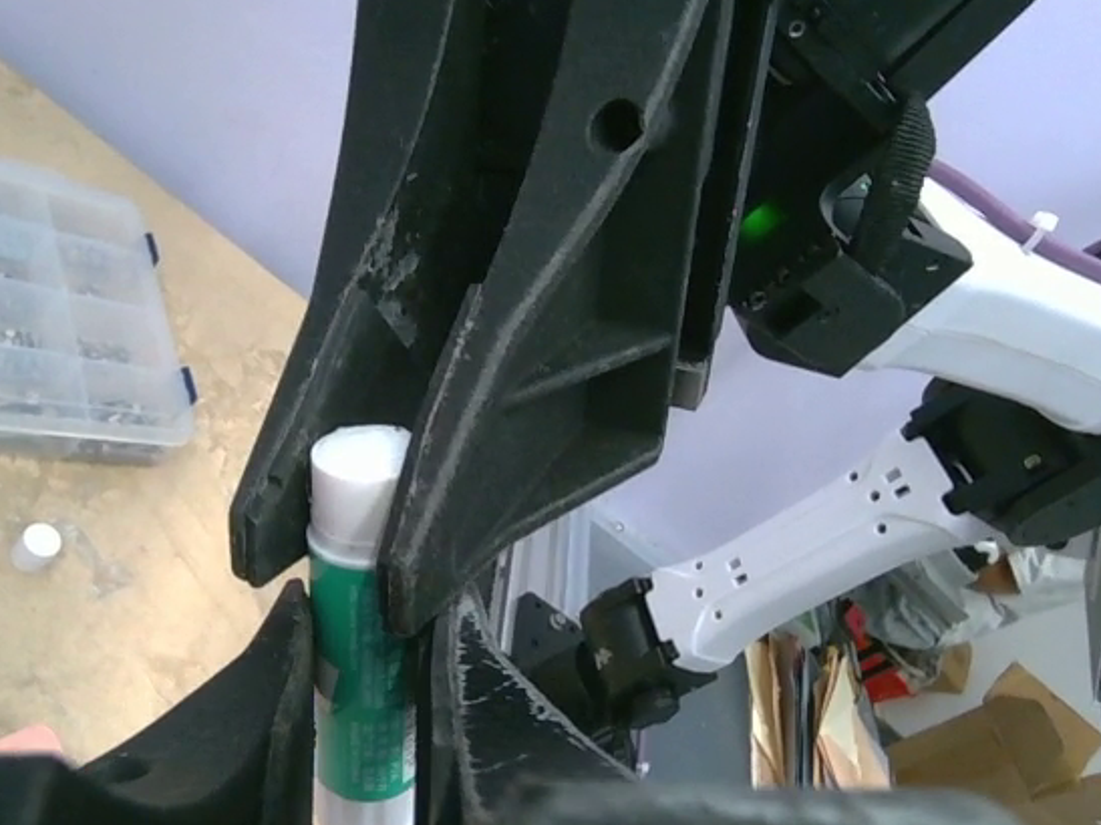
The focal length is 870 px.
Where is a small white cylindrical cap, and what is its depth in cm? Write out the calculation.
Pixel: (361, 453)
Edge pixels: (328, 555), (366, 427)
Apparent size = √((366 - 328)² + (555 - 427)²) = 134 px
True size ≈ 2.0 cm
Distance from the camera = focal length · true size / apparent size = 870 · 2.0 / 134 = 13.0 cm
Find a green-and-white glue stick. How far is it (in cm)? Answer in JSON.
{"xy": [367, 711], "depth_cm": 12.8}
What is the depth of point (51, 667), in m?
0.440
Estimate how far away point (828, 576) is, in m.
0.519
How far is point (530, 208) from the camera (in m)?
0.130
